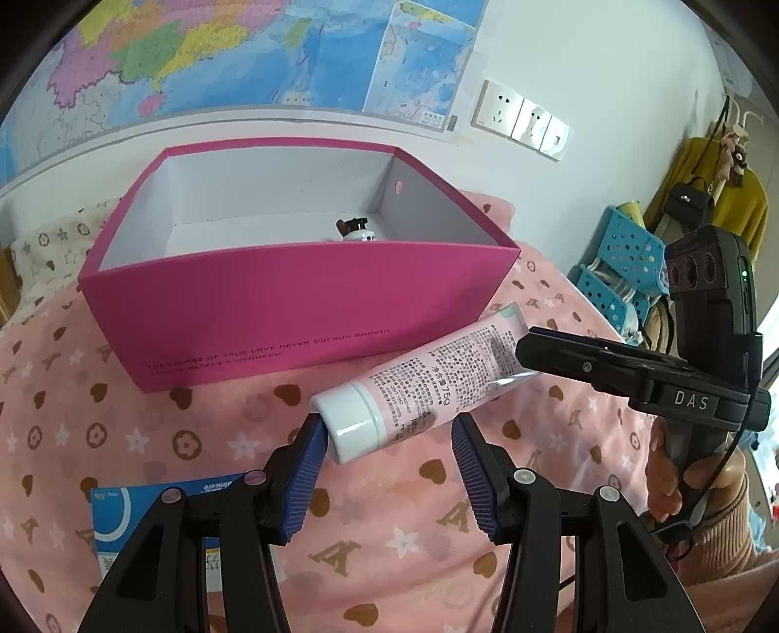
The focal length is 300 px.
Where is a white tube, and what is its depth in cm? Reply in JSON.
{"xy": [458, 372], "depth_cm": 14.1}
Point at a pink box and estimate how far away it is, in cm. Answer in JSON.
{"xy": [220, 271], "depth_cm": 12.5}
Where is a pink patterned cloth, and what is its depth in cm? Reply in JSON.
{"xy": [390, 552], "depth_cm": 14.1}
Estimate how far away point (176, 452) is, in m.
0.144
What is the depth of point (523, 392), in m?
0.252
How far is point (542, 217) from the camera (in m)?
0.581
